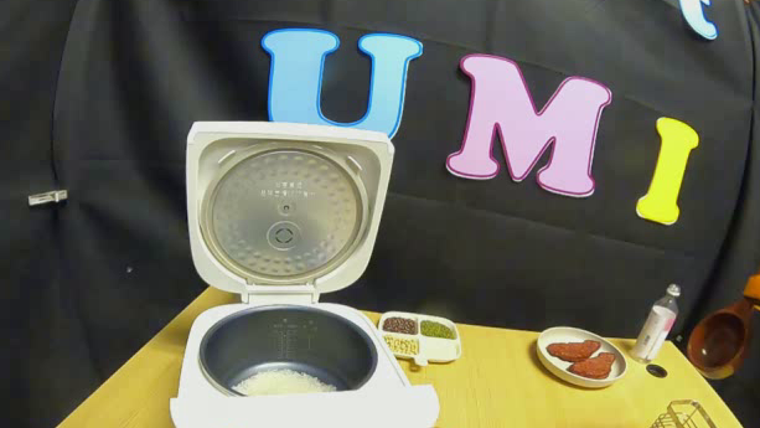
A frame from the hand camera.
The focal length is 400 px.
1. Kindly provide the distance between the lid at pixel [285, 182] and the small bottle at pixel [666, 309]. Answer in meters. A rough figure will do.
0.78 meters
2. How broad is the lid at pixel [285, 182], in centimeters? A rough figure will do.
23 centimeters
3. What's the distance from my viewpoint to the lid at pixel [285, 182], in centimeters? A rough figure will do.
45 centimeters
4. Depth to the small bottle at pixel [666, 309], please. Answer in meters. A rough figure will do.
0.58 meters
